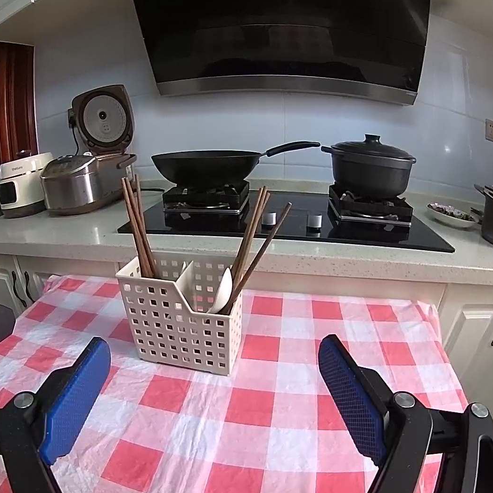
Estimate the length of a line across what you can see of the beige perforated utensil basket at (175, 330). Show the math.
Physical span ≈ 15.9 cm
Opposite edges: (175, 365), (181, 253)
Span in pixels = √((181 - 175)² + (365 - 253)²) = 112 px
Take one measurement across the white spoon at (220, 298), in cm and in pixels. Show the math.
Physical span ≈ 5.3 cm
Opposite edges: (215, 313), (231, 273)
Span in pixels = √((231 - 215)² + (313 - 273)²) = 43 px
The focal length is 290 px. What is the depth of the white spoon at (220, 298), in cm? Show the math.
Depth = focal length · physical span / span in pixels = 290 · 5.3 / 43 = 35.7 cm
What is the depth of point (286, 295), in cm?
56.5
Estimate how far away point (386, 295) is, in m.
0.519
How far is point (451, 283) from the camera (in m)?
0.474
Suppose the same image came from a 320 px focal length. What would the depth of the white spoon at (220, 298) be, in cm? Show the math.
Depth = focal length · physical span / span in pixels = 320 · 5.3 / 43 = 39.4 cm
